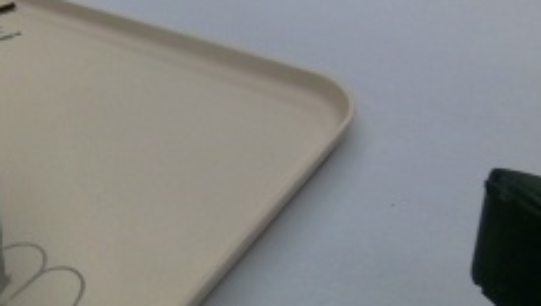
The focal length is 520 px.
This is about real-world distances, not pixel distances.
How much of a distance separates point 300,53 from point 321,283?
168 millimetres

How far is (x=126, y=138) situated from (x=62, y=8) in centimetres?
16.8

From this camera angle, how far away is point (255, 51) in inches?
12.65

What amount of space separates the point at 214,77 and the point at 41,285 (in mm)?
154

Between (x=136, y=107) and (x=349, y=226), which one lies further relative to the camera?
(x=136, y=107)

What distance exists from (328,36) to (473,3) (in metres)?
0.109

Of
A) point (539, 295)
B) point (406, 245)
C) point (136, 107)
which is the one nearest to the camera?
point (539, 295)

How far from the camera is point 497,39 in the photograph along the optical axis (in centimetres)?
33.1

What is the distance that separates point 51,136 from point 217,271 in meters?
0.126

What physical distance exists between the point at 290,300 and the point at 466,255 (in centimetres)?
6.8

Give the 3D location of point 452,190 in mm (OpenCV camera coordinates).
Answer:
(74, 16, 228)

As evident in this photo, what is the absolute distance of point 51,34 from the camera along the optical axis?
1.111 feet

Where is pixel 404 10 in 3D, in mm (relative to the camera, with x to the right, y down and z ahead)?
(88, -96, 363)

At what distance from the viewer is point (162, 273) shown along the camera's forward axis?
188 mm

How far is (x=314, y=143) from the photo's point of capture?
248 mm

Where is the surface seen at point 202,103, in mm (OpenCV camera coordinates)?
(-37, -26, 273)

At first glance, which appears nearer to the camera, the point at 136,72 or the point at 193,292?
the point at 193,292

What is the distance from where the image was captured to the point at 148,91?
0.282 m

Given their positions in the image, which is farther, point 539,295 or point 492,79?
point 492,79

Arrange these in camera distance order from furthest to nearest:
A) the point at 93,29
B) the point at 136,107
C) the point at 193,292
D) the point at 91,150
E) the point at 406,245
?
the point at 93,29 > the point at 136,107 > the point at 91,150 > the point at 406,245 > the point at 193,292

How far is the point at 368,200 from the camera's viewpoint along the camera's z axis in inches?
8.79

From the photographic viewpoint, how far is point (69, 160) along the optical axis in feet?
0.777

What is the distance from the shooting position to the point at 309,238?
207 mm
